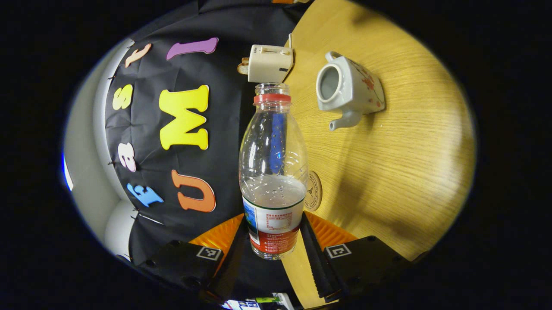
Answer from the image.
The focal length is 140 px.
The photo places the point at (195, 182) at a depth of 657 millimetres.
The distance between the lens and the point at (254, 139) is 100 millimetres.
In camera coordinates, the point at (287, 242) has a depth of 119 millimetres.
The Euclidean distance from the point at (364, 158) to the point at (254, 139) measures 116 millimetres.
The point at (364, 158) has a depth from the camera of 125 millimetres.
Depth comparison of the point at (251, 204) and the point at (183, 199): the farther is the point at (183, 199).
